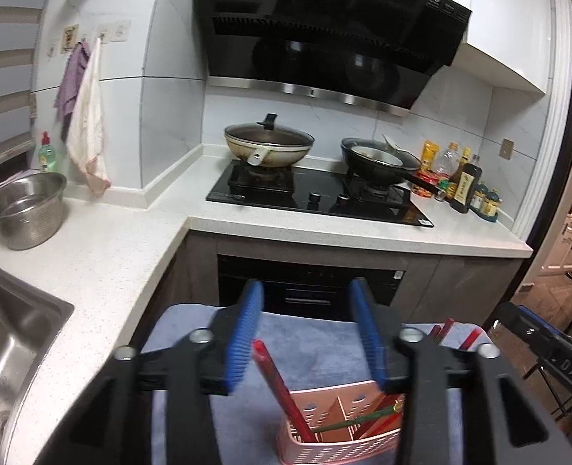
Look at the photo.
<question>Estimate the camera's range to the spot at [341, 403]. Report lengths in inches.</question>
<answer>10.1 inches</answer>
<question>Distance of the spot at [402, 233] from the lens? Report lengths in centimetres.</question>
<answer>76.5 centimetres</answer>
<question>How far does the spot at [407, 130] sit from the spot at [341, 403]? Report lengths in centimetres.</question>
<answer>121.9 centimetres</answer>
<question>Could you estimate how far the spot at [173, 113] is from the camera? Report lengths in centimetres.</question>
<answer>75.9 centimetres</answer>
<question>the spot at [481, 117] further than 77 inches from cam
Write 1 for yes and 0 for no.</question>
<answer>0</answer>
